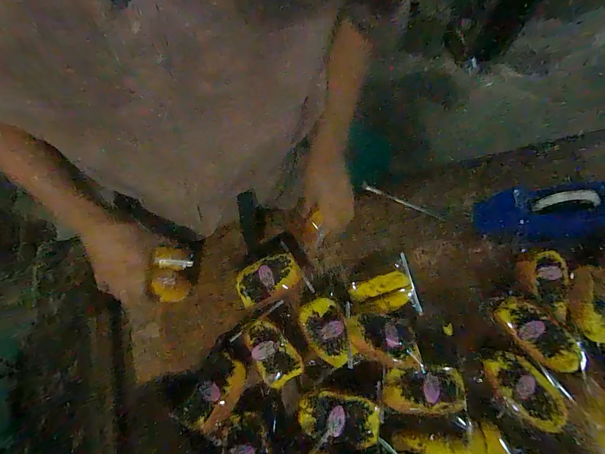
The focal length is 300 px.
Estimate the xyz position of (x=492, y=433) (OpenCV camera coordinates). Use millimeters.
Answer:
(282, 306, 451)

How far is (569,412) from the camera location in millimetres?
453

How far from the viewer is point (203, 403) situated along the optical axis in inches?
17.94

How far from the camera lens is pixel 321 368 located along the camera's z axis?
0.478m

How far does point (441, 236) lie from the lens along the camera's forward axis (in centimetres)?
57.6

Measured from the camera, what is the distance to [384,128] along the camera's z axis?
0.589 metres

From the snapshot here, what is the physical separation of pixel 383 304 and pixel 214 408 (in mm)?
304

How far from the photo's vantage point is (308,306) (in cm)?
51.1

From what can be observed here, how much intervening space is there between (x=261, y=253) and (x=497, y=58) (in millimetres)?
464

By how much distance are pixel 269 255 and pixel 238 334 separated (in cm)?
13.9

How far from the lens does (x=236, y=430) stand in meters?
0.449

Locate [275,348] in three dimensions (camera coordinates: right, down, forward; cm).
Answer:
(-4.3, 19.4, 48.7)

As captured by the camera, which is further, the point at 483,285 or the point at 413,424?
the point at 483,285

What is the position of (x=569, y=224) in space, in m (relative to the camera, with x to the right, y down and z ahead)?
(0.459, -0.005, 0.523)

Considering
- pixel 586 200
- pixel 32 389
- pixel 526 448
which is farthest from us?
pixel 586 200

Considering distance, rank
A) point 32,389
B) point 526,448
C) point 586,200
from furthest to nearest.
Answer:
1. point 586,200
2. point 526,448
3. point 32,389

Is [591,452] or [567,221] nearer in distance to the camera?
[591,452]

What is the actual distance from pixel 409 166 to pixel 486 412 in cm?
43.1

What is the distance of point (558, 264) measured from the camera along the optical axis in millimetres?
514

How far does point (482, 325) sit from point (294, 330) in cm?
31.5

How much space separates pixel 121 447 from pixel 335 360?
334 millimetres

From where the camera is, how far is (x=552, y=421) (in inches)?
17.90
